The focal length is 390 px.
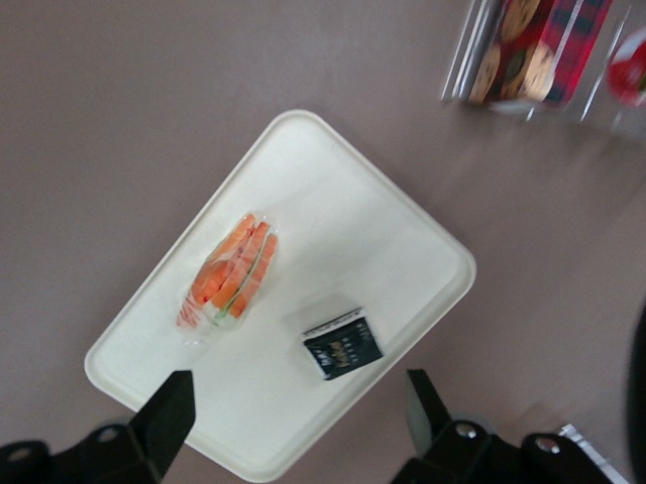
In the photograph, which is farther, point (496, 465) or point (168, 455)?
point (168, 455)

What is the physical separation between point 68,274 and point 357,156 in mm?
326

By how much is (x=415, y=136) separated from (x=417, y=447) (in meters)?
0.314

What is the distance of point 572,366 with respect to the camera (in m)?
0.456

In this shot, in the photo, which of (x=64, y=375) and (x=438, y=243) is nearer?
(x=438, y=243)

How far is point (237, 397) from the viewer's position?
1.480 ft

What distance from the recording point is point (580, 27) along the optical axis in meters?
0.258

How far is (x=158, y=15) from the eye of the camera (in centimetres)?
34.6

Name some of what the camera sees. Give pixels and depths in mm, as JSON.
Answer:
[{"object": "sandwich", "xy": [229, 272], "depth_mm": 325}, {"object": "tray", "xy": [333, 217], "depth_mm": 397}]

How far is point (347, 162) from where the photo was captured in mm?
383

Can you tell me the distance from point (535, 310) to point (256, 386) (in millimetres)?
328

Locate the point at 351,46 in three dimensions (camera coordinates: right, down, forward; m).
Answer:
(0.022, -0.181, 0.357)

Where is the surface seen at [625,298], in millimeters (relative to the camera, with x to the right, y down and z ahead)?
(336, 64, 434)

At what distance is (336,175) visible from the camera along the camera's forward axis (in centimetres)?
38.6

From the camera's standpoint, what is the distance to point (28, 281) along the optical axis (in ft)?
1.335

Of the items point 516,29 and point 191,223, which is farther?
point 191,223

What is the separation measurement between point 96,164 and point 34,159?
59 millimetres

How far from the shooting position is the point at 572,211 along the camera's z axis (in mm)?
405
